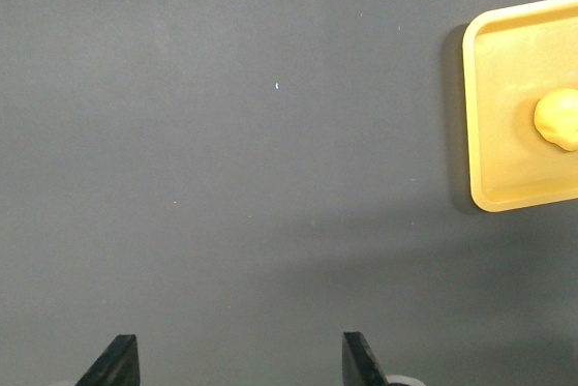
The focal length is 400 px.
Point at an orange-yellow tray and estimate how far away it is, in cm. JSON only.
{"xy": [526, 52], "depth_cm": 53.4}
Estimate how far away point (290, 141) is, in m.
0.562
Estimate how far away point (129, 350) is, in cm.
14.4
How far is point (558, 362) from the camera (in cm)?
64.7
